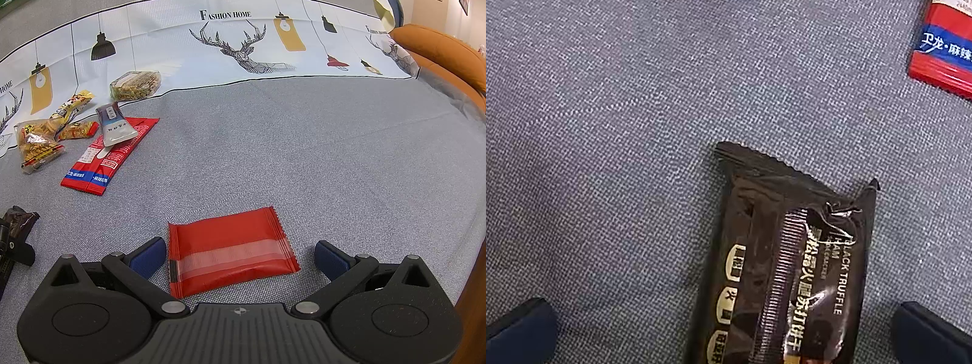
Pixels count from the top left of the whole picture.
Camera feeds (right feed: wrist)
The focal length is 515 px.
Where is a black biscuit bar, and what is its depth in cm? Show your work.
Pixel: (778, 308)
Opposite edges: (700, 293), (860, 319)
Size in the image = sqrt((860 - 700)^2 + (319 - 293)^2) = 162 px
Actual size ≈ 4.2 cm
Distance from the camera = focal length * actual size / size in the image = 515 * 4.2 / 162 = 13.4 cm
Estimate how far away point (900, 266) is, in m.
0.140
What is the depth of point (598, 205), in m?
0.144
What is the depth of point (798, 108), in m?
0.153
